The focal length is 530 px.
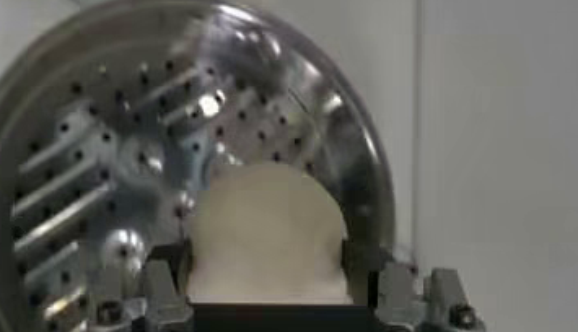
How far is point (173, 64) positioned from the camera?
1.406ft

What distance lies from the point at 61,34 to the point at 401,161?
0.45 meters

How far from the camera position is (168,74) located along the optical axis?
1.396ft

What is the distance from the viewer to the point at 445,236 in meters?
0.64

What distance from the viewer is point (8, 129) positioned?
0.36m

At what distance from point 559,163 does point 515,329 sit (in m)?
0.16

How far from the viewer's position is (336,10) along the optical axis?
2.211ft

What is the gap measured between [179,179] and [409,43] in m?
0.42

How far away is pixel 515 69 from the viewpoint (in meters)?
0.56

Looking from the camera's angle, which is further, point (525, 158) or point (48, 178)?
point (525, 158)

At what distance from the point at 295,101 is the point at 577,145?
0.25 meters

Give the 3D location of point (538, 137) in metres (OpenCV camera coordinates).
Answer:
(0.234, -0.028, 0.524)

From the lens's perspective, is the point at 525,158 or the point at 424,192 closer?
the point at 525,158

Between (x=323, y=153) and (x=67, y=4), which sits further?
(x=67, y=4)

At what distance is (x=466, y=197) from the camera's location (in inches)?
23.87

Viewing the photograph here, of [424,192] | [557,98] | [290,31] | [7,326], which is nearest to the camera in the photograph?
[7,326]

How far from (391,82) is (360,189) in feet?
1.02

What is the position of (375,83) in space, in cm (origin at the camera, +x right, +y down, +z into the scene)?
(10.7, -10.4, 67.7)

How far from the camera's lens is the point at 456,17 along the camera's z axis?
0.66 metres

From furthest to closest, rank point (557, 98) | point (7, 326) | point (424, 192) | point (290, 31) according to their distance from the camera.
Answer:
point (424, 192) > point (557, 98) > point (290, 31) > point (7, 326)

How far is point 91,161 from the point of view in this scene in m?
0.39

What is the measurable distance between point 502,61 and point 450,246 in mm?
212

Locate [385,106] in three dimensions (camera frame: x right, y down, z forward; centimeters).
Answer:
(11.8, -7.5, 67.6)
